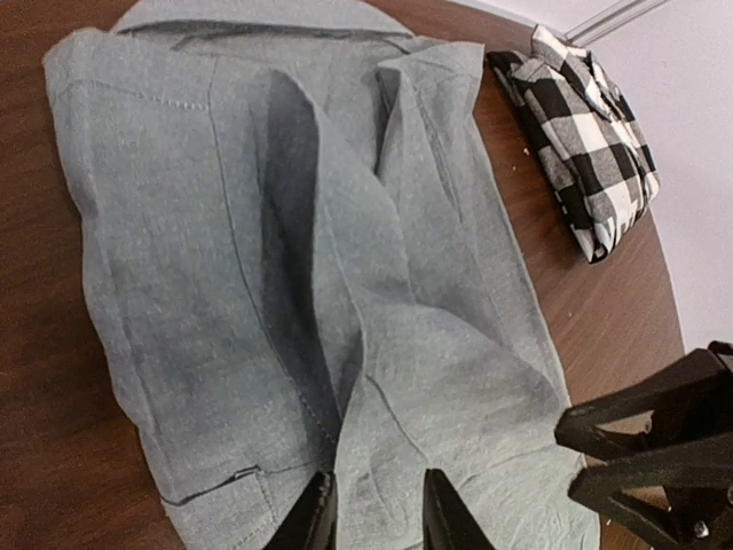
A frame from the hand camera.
(1) The checked shirt at 584,138 closer than the flat grey cloth at 286,264?
[a] No
[b] Yes
Solution: a
(2) Along the viewing direction, how far away is the surface at 284,280?
[a] 7.4 cm
[b] 13.6 cm
Solution: b
(3) Is the surface at 108,295 located more distant from the camera compared to the surface at 424,395?
[a] Yes
[b] No
Solution: b
(4) Is the surface at 417,188 or the surface at 209,478 the nearer one?
[a] the surface at 417,188
[b] the surface at 209,478
Solution: b
